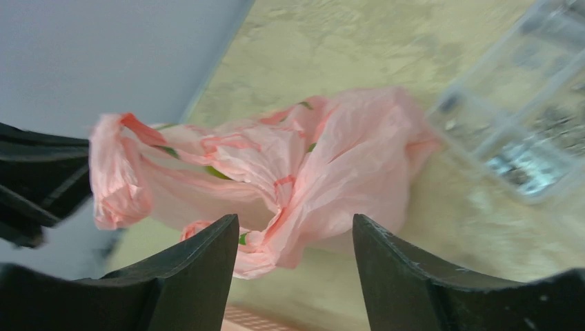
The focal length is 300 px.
<question>What's the distance to the spot at (90, 123) from the camera position in millimetres?</question>
<answer>565</answer>
<question>The spot at (266, 303) — depth in millimetres?</question>
<answer>406</answer>
<question>Less than 200 mm between the lens and the spot at (66, 227)?</question>
<answer>no</answer>
<question>distance camera the spot at (56, 125)
Measure in millimetres.</question>
<answer>531</answer>
<question>Determine whether the spot at (299, 48) or the spot at (22, 258) is closer to the camera.</question>
<answer>spot at (299, 48)</answer>
<question>Depth of the spot at (122, 93) from the viewer in millimetres?</question>
<answer>583</answer>
<question>dist the spot at (122, 93) to the spot at (299, 48) in millimetres?</question>
<answer>359</answer>
